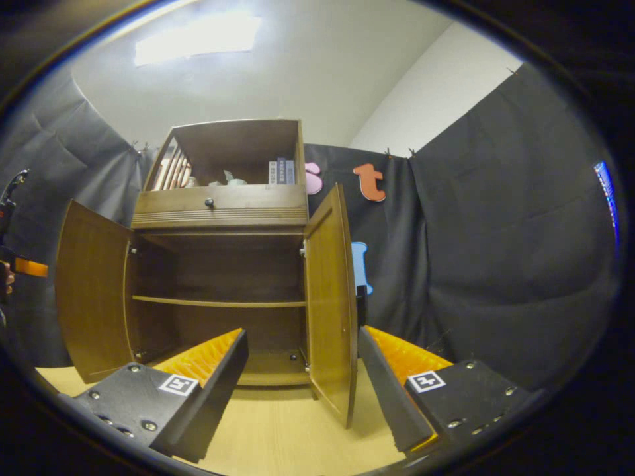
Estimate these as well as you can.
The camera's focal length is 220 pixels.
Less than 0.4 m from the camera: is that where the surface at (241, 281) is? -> no
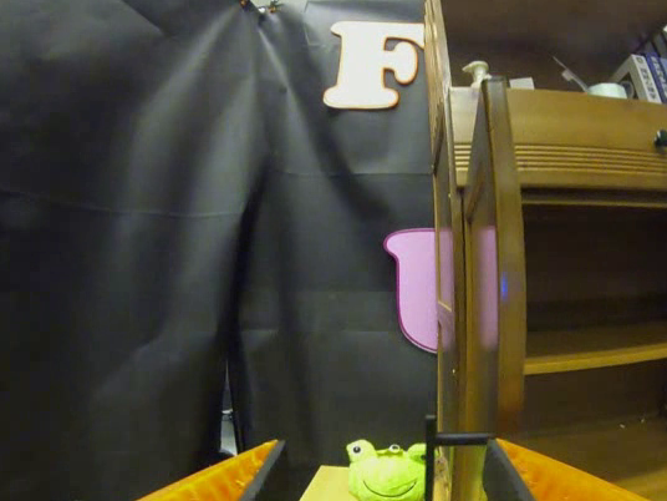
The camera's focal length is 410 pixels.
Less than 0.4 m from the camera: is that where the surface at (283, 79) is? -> no
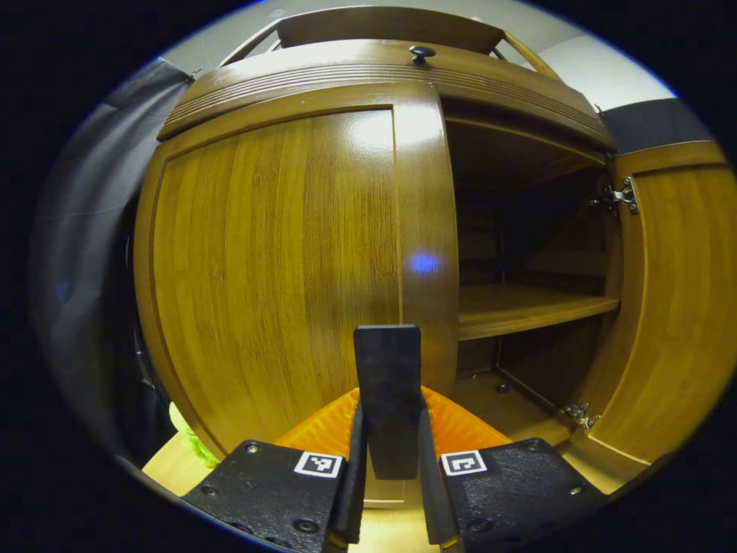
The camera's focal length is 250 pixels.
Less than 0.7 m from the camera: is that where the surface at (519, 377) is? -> yes
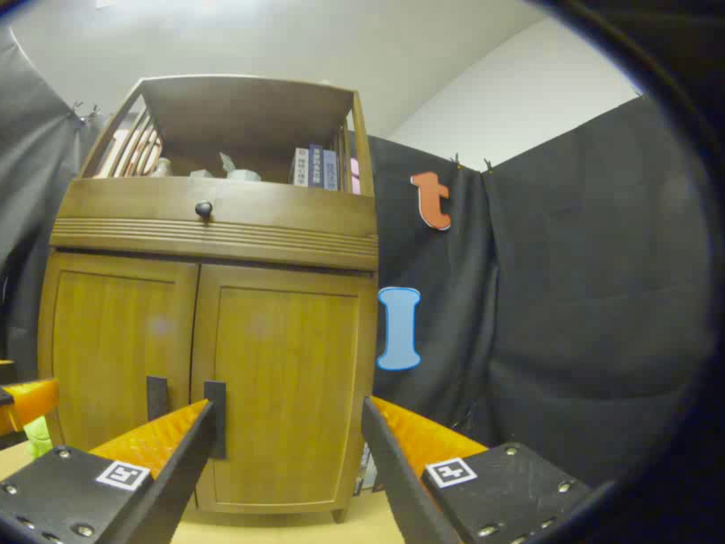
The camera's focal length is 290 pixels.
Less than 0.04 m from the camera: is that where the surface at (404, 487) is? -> no
